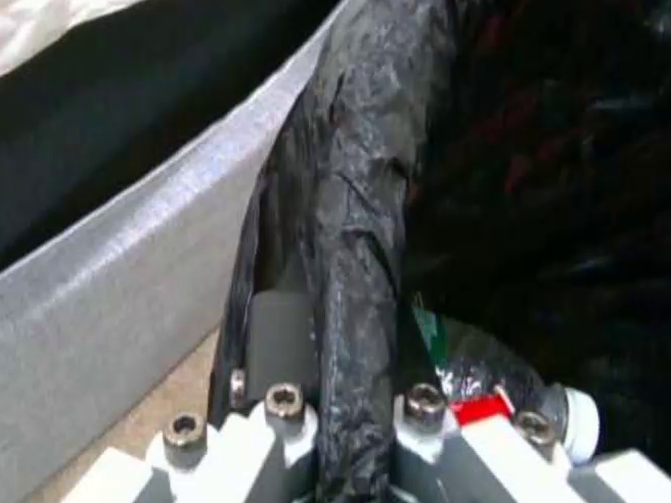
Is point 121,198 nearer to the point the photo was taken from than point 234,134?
Yep.
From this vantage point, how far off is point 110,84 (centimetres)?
About 39.0 centimetres.
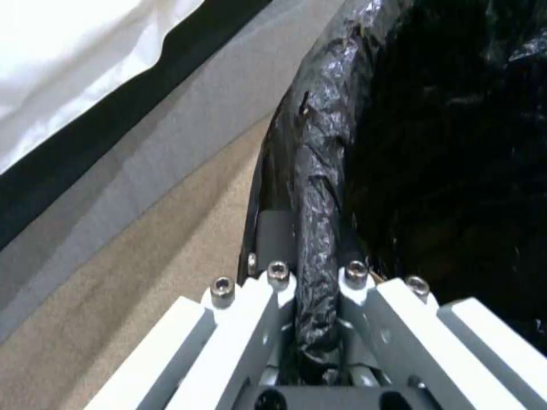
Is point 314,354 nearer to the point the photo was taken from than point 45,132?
Yep.
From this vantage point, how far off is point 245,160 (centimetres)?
About 60.0 centimetres.
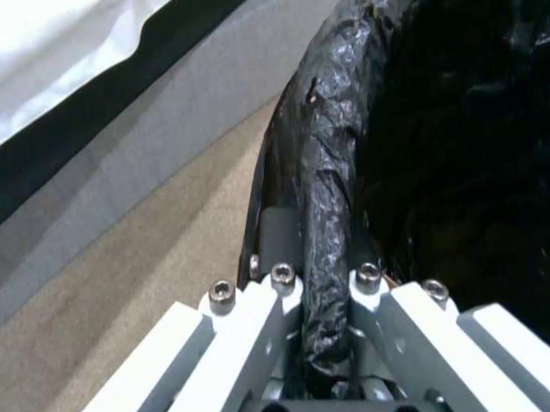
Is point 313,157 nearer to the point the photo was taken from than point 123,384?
Nope.
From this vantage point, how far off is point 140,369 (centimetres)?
About 6.7 centimetres.
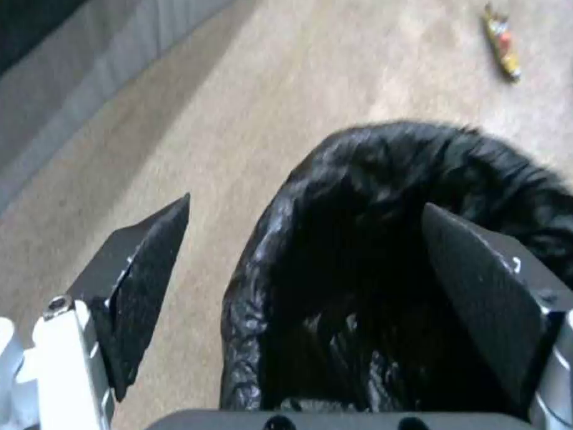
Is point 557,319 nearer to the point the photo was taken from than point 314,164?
Yep.
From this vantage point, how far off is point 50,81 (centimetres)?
About 41.8 centimetres.
